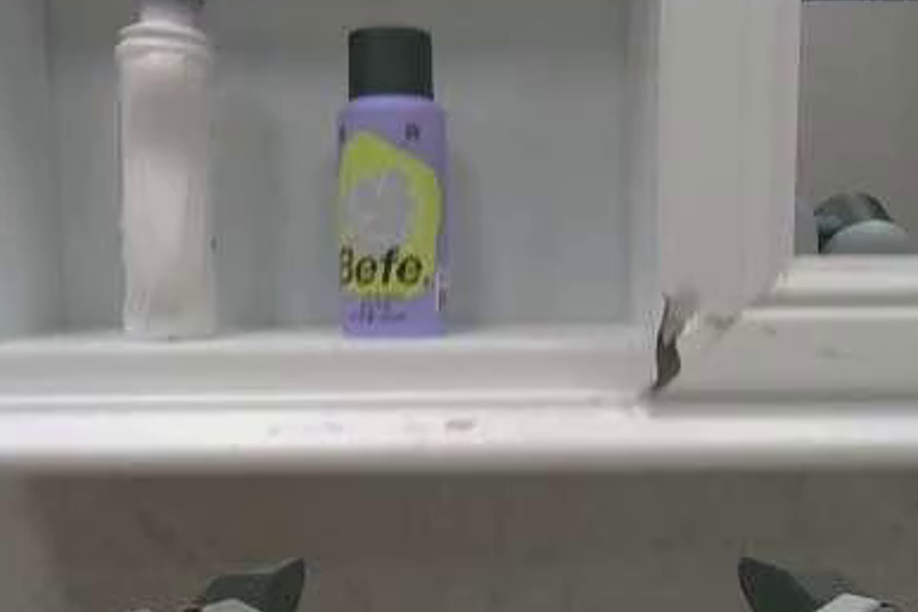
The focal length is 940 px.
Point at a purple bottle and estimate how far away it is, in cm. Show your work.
Position in the image: (394, 181)
Edges: (392, 29), (392, 335)
Size in the image = 335 − 29 = 306 px
True size ≈ 12.0 cm
Depth = focal length × true size / size in the image = 940 × 12.0 / 306 = 36.9 cm
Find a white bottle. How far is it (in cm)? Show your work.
Position in the image: (164, 148)
Edges: (119, 149), (211, 147)
Size in the image = √((211 − 119)² + (149 − 147)²) = 92 px
True size ≈ 3.5 cm
Depth = focal length × true size / size in the image = 940 × 3.5 / 92 = 35.8 cm
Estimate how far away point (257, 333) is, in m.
0.398
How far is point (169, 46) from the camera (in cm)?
35.6
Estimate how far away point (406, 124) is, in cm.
36.4
